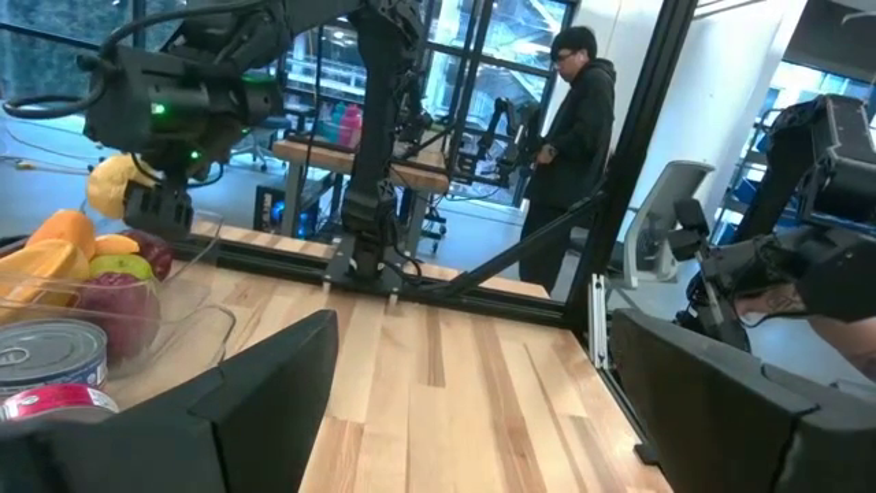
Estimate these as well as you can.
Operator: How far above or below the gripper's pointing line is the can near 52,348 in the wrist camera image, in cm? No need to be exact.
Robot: down 13 centimeters
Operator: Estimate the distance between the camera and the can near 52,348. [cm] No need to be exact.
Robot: 34 centimeters
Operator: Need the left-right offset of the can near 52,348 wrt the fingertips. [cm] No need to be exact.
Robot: left 31 centimeters
